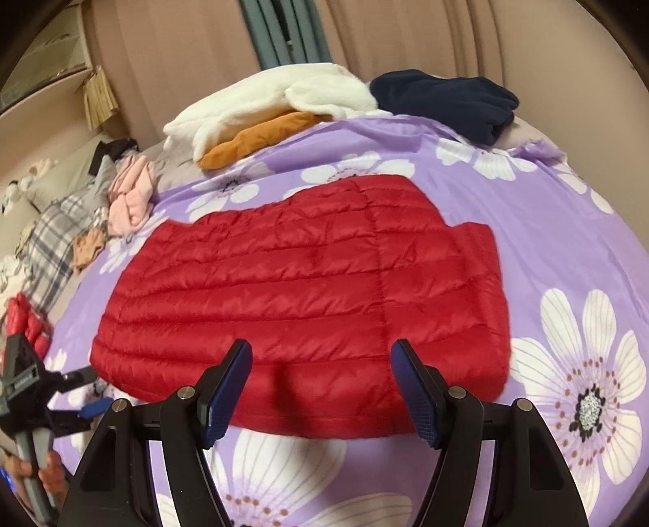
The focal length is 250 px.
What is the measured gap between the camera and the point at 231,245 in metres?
0.202

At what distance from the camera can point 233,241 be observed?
0.206 m

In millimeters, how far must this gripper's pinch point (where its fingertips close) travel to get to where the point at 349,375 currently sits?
20

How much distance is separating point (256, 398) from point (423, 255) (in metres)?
0.148

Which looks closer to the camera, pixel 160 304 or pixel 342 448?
pixel 342 448

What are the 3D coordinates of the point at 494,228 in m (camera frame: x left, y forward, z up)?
(-0.195, 0.234, 0.056)

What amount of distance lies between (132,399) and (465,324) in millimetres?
305

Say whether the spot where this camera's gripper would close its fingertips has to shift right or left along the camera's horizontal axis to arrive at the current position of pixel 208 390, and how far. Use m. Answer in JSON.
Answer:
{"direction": "left", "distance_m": 0.041}

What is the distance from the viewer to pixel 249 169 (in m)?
0.479

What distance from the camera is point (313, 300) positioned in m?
0.159

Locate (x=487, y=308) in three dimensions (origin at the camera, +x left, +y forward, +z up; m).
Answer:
(-0.107, 0.137, -0.020)

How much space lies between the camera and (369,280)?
6.48 inches

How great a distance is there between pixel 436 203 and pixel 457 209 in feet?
0.103

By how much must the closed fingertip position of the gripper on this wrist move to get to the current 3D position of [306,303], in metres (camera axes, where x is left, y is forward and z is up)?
(0.012, 0.030, 0.021)

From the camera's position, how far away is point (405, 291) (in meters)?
0.155

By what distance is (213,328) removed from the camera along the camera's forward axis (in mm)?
156

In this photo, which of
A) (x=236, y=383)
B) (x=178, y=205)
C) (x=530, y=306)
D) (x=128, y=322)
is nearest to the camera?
(x=236, y=383)

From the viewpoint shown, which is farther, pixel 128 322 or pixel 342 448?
pixel 128 322

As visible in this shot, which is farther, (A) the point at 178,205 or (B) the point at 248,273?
(A) the point at 178,205

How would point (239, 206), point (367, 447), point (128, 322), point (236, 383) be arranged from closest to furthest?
point (236, 383)
point (367, 447)
point (128, 322)
point (239, 206)

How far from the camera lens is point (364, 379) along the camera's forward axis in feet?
0.399

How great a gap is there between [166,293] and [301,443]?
169mm

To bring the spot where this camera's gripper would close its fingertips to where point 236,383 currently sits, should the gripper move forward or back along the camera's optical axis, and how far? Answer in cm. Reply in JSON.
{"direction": "back", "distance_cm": 3.9}

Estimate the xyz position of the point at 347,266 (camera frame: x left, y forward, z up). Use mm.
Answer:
(-16, 173, 8)

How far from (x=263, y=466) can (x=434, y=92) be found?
23.36 inches

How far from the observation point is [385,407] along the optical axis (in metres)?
0.116

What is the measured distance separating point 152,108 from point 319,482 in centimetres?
166.6
